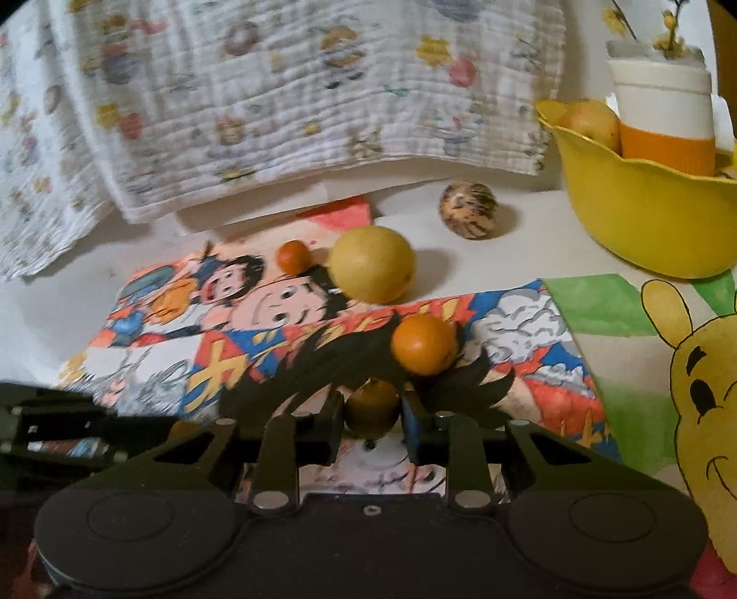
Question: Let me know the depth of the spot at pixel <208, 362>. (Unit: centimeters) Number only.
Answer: 24.3

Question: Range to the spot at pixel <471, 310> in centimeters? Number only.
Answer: 21.9

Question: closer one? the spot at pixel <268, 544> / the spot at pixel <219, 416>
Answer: spot at pixel <268, 544>

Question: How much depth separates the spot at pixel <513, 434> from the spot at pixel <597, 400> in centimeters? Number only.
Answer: 5.5

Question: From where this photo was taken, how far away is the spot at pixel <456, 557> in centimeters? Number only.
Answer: 4.0

